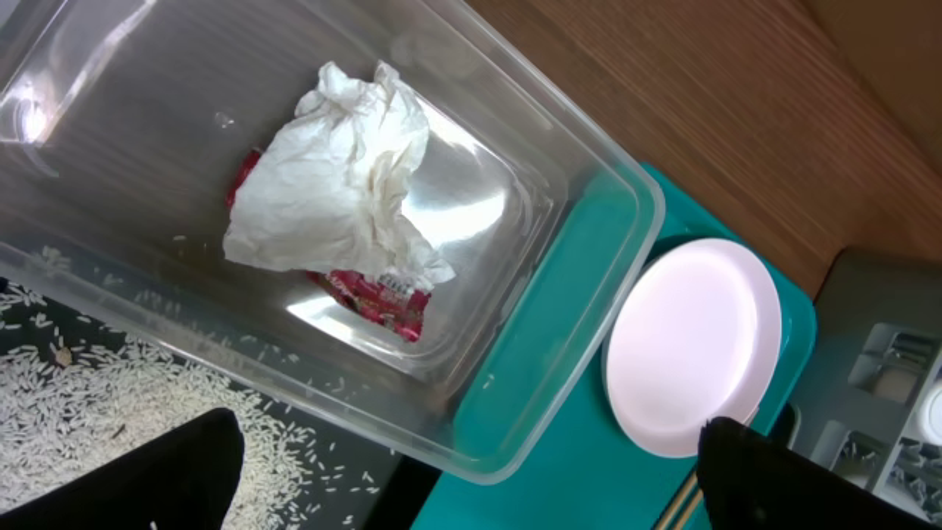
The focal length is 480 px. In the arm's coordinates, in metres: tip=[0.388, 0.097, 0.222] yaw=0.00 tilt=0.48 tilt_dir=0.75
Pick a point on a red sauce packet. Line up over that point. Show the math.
Red sauce packet: pixel (384, 301)
Spot straight below the gripper: (354, 283)
Offset right in the image ≈ 0.017 m
Offset up in the image ≈ -0.012 m
Image right, in the arm's axes = (cos(yaw), sin(yaw)) = (cos(0.00), sin(0.00)) = (1.000, 0.000)
Image up, in the arm's axes = (-sin(yaw), cos(yaw)) = (0.000, 1.000)
Move = offset right × image right + offset up × image up = 0.017 × (1.000, 0.000) + (-0.012) × (0.000, 1.000) = (0.017, -0.012) m
Target = tip + move = (0.388, 0.097) + (0.017, -0.012) = (0.405, 0.085) m
Length of the move = √(0.017² + (-0.012)²) = 0.021 m
Lined up before moving (within 0.02 m)? 0.021 ≥ 0.02, so no
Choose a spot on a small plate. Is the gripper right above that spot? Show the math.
Small plate: pixel (695, 340)
Spot straight below the gripper: (354, 283)
Offset right in the image ≈ 0.294 m
Offset up in the image ≈ -0.072 m
Image right, in the arm's axes = (cos(yaw), sin(yaw)) = (cos(0.00), sin(0.00)) = (1.000, 0.000)
Image up, in the arm's axes = (-sin(yaw), cos(yaw)) = (0.000, 1.000)
Move = offset right × image right + offset up × image up = 0.294 × (1.000, 0.000) + (-0.072) × (0.000, 1.000) = (0.294, -0.072) m
Target = tip + move = (0.388, 0.097) + (0.294, -0.072) = (0.682, 0.025) m
Length of the move = √(0.294² + (-0.072)²) = 0.303 m
Lined up (within 0.02 m)? 0.303 ≥ 0.02, so no
